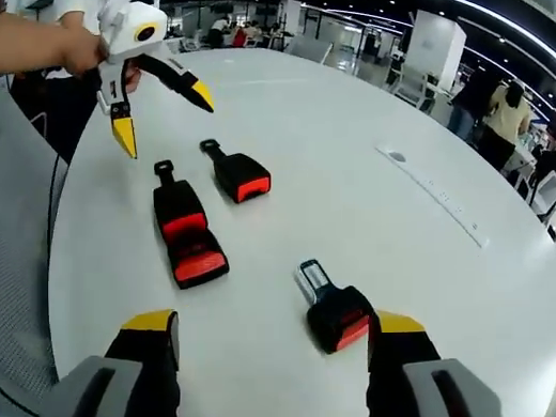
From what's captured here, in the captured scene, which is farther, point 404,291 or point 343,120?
point 343,120

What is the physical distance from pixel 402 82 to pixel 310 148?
4053 mm

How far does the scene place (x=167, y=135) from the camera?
1.260ft

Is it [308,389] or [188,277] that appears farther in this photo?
[188,277]

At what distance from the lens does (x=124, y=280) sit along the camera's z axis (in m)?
0.178

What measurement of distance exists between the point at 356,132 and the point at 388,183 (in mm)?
194

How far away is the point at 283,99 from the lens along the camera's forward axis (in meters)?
0.576

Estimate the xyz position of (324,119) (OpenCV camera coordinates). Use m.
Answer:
(0.115, -0.218, 0.516)

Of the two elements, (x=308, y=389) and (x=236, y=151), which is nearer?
(x=308, y=389)

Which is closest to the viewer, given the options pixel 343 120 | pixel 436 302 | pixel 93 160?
pixel 436 302

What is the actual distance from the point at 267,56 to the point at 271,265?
4.499 ft

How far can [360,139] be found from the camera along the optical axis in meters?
0.466

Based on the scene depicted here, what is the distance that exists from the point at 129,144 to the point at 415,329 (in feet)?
0.950

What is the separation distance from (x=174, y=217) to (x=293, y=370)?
0.177 metres

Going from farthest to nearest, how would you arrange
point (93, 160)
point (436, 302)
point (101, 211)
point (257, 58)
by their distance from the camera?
point (257, 58)
point (93, 160)
point (101, 211)
point (436, 302)

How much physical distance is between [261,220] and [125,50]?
262mm

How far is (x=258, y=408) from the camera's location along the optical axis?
4.75 inches

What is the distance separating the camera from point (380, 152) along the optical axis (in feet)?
1.447

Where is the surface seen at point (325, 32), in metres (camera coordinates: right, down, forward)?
(1.245, -4.361, 4.279)

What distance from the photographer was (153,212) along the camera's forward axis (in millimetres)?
246

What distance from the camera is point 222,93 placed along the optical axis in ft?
1.870

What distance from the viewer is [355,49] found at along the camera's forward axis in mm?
4134

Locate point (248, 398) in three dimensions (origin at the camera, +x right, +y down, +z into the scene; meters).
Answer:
(-0.020, 0.144, 0.127)
